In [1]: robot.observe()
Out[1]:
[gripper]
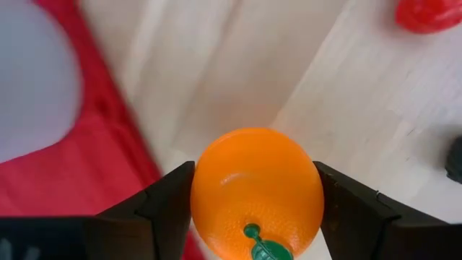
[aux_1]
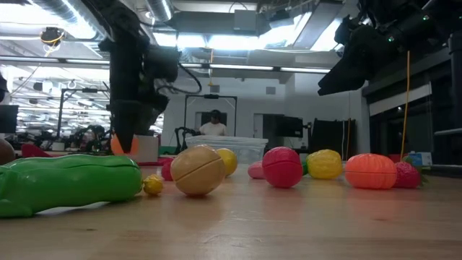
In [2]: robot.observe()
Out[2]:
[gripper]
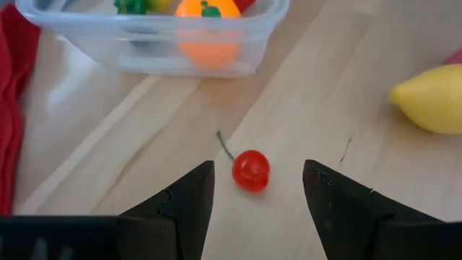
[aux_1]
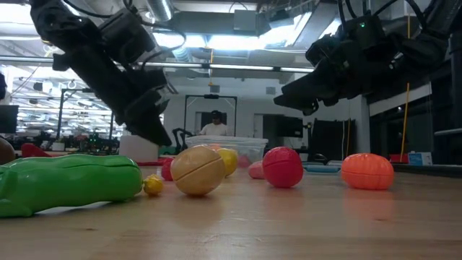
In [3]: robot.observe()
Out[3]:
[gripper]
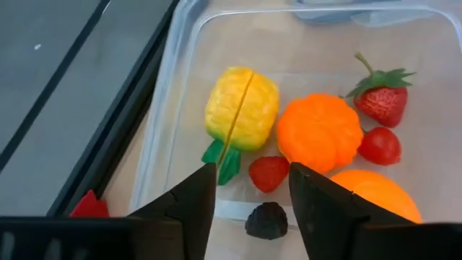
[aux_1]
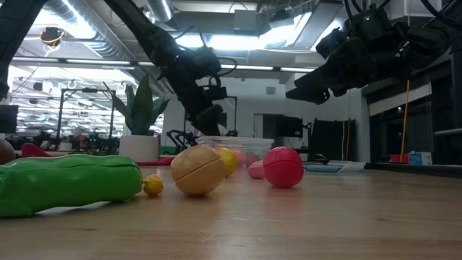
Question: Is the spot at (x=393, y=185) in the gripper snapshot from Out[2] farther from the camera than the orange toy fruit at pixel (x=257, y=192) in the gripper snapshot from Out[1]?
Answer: Yep

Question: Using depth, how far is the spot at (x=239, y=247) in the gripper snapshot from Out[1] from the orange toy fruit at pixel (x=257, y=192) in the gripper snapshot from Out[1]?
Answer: 19 mm

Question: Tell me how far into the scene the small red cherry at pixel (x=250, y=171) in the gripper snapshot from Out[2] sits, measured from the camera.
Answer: 137 mm

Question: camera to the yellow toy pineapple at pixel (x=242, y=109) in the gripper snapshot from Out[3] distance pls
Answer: 140 mm

